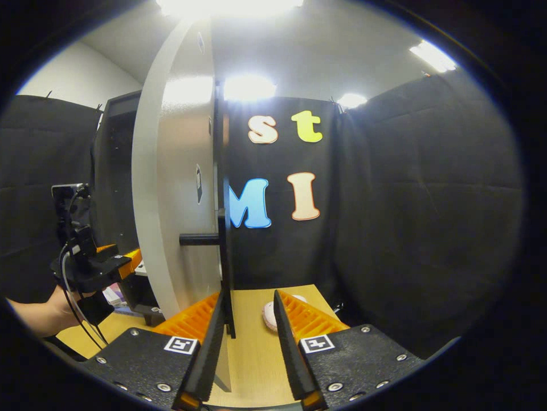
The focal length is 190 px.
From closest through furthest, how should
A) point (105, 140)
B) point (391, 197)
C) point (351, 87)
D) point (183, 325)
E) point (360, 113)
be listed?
point (183, 325) < point (105, 140) < point (391, 197) < point (360, 113) < point (351, 87)

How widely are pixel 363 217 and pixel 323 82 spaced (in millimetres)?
1336

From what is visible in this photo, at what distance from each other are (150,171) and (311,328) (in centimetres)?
15.1

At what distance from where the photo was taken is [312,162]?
1069 millimetres

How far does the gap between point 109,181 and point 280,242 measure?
0.853 m

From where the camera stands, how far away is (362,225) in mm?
877

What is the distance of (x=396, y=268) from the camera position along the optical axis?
640mm

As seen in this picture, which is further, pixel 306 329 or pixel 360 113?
pixel 360 113

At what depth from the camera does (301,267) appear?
97.6 centimetres

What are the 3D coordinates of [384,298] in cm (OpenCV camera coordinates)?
(55.4, 49.0, 64.2)

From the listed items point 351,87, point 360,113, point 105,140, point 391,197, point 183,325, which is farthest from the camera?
point 351,87

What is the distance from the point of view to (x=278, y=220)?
0.994m

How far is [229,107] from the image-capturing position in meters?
1.053

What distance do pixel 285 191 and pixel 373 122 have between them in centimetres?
72.0

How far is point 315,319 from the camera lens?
9.0 centimetres

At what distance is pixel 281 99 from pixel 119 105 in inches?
42.30

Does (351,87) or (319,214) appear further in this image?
(351,87)

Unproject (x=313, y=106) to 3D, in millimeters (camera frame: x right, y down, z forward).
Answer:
(312, -805, 1119)

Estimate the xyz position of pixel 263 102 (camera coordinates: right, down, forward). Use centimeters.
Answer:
(-4.3, -81.6, 108.8)

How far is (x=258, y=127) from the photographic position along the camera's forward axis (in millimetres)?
1061

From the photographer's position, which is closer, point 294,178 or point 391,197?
point 391,197

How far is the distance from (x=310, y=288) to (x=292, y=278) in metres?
0.166

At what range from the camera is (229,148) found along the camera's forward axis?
3.336 ft
